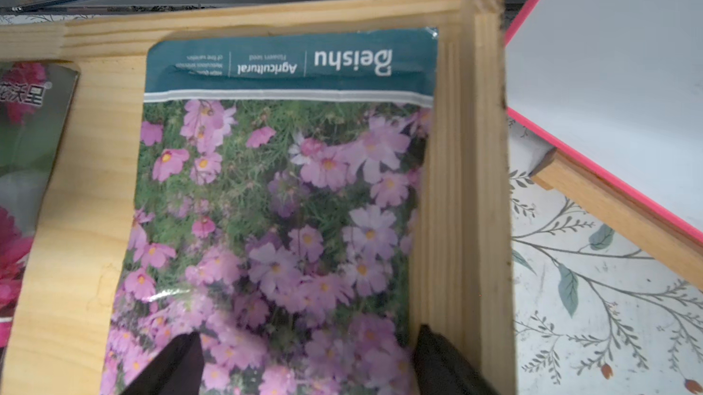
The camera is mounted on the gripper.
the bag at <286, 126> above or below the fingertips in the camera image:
above
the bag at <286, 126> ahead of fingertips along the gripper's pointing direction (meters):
0.046
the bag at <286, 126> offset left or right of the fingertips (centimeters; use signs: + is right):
-1.0
